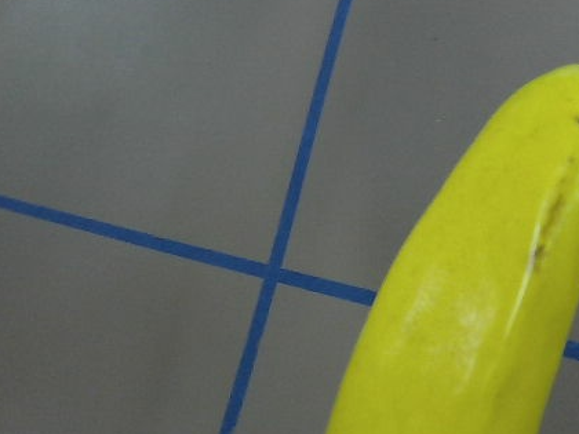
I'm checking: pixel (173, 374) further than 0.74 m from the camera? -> no
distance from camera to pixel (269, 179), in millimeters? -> I'd say 453 mm.
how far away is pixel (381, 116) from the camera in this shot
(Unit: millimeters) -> It's 434 mm away.
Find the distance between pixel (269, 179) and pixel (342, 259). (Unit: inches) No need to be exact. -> About 3 in apart.
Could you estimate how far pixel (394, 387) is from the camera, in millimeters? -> 132 mm from the camera.
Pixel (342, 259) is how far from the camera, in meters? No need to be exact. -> That's 0.42 m.
